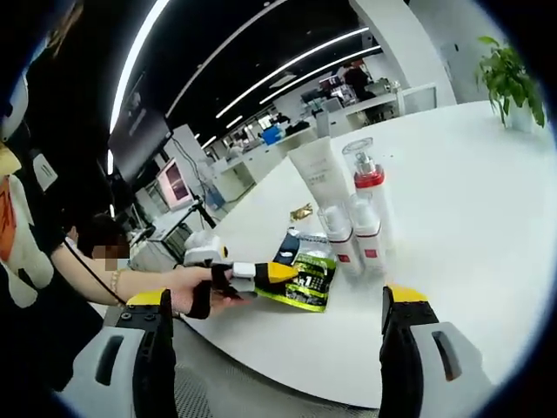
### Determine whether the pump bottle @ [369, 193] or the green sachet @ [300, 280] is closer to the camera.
pump bottle

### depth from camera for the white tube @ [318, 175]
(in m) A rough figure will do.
0.23

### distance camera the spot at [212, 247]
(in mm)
296

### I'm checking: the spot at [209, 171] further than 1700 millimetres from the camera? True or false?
True

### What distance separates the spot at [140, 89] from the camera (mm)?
501

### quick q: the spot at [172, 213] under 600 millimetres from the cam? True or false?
False

